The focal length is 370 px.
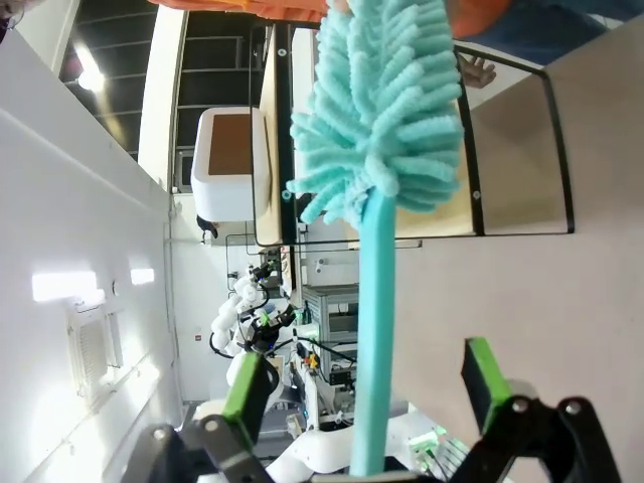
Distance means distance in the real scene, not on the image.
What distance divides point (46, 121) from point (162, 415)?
416.1 cm

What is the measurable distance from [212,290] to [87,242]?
3330 millimetres

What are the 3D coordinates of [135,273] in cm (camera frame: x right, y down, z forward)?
(-213.5, 26.1, 401.0)

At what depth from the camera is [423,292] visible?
72.5 centimetres

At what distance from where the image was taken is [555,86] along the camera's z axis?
1.117 ft

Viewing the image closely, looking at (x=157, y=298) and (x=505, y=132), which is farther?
(x=157, y=298)

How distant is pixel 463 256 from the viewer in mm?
580

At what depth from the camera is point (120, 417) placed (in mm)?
3012

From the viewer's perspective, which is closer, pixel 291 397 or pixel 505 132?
pixel 505 132

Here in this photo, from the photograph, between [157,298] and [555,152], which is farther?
[157,298]

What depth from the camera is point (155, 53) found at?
4.967 metres

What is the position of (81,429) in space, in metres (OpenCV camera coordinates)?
(-1.791, 1.363, 2.169)

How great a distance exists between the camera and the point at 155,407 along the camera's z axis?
4.268 metres

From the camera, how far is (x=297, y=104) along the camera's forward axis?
0.991 ft

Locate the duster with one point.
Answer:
(382,111)

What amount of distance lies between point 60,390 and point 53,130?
72.70 inches

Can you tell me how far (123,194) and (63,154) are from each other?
4.663 ft

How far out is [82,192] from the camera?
8.633 feet
